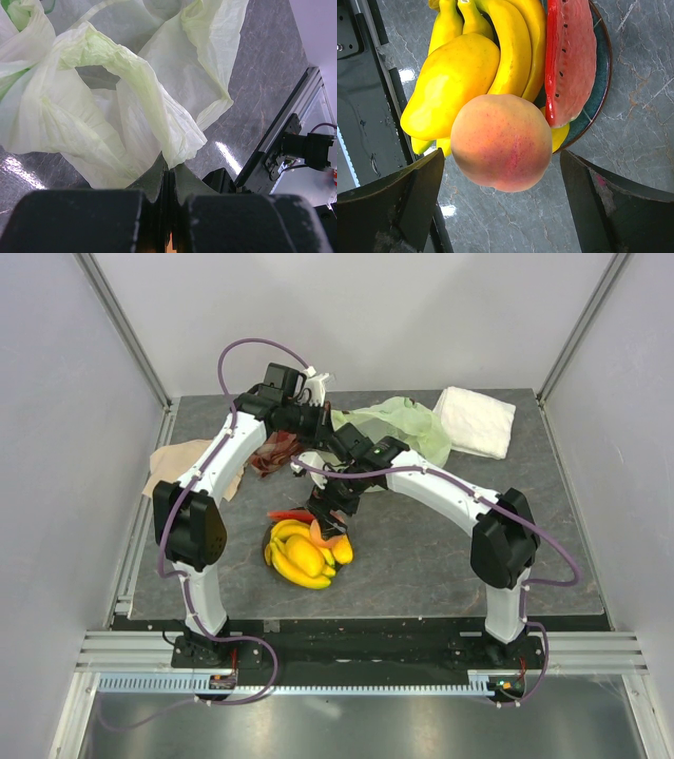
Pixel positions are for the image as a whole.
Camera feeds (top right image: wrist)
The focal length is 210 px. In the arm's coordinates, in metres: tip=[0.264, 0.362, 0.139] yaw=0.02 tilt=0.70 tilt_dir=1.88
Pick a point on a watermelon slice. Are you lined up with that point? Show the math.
Watermelon slice: at (571, 58)
Where the gripper would land, going straight down: (502, 155)
Offset right in the image ≈ 0.049 m
Offset up in the image ≈ 0.073 m
Image right, in the arm's axes = (cos(yaw), sin(yaw)) = (cos(0.02), sin(0.02)) = (1.000, 0.020)
Image up, in the arm's axes = (-sin(yaw), cos(yaw)) = (-0.020, 1.000)
Move = offset right × image right + offset up × image up = 0.049 × (1.000, 0.020) + 0.073 × (-0.020, 1.000) = (0.048, 0.074) m
New position = tip + move = (0.264, 0.362) + (0.048, 0.074) = (0.312, 0.436) m
Length of the move = √(0.048² + 0.074²) = 0.088 m
Lined up (within 0.02 m)? 0.088 ≥ 0.02, so no
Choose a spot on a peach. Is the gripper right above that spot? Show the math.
Peach: at (501, 142)
Where the gripper would land, going straight down: (502, 155)
Offset right in the image ≈ 0.002 m
Offset up in the image ≈ 0.012 m
Image right, in the arm's axes = (cos(yaw), sin(yaw)) = (cos(0.02), sin(0.02)) = (1.000, 0.020)
Image up, in the arm's axes = (-sin(yaw), cos(yaw)) = (-0.020, 1.000)
Move = offset right × image right + offset up × image up = 0.002 × (1.000, 0.020) + 0.012 × (-0.020, 1.000) = (0.002, 0.012) m
New position = tip + move = (0.264, 0.362) + (0.002, 0.012) = (0.266, 0.374) m
Length of the move = √(0.002² + 0.012²) = 0.012 m
Lined up (within 0.02 m)? 0.012 < 0.02, so yes
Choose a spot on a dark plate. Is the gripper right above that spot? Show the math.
Dark plate: at (600, 95)
Where the gripper would land, going straight down: (502, 155)
Offset right in the image ≈ 0.083 m
Offset up in the image ≈ 0.040 m
Image right, in the arm's axes = (cos(yaw), sin(yaw)) = (cos(0.02), sin(0.02)) = (1.000, 0.020)
Image up, in the arm's axes = (-sin(yaw), cos(yaw)) = (-0.020, 1.000)
Move = offset right × image right + offset up × image up = 0.083 × (1.000, 0.020) + 0.040 × (-0.020, 1.000) = (0.082, 0.042) m
New position = tip + move = (0.264, 0.362) + (0.082, 0.042) = (0.346, 0.404) m
Length of the move = √(0.082² + 0.042²) = 0.092 m
Lined up (within 0.02 m)? 0.092 ≥ 0.02, so no
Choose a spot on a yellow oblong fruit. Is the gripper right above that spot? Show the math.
Yellow oblong fruit: at (453, 79)
Where the gripper would land, going straight down: (502, 155)
Offset right in the image ≈ -0.049 m
Offset up in the image ≈ 0.055 m
Image right, in the arm's axes = (cos(yaw), sin(yaw)) = (cos(0.02), sin(0.02)) = (1.000, 0.020)
Image up, in the arm's axes = (-sin(yaw), cos(yaw)) = (-0.020, 1.000)
Move = offset right × image right + offset up × image up = -0.049 × (1.000, 0.020) + 0.055 × (-0.020, 1.000) = (-0.050, 0.054) m
New position = tip + move = (0.264, 0.362) + (-0.050, 0.054) = (0.214, 0.416) m
Length of the move = √((-0.050)² + 0.054²) = 0.074 m
Lined up (within 0.02 m)? 0.074 ≥ 0.02, so no
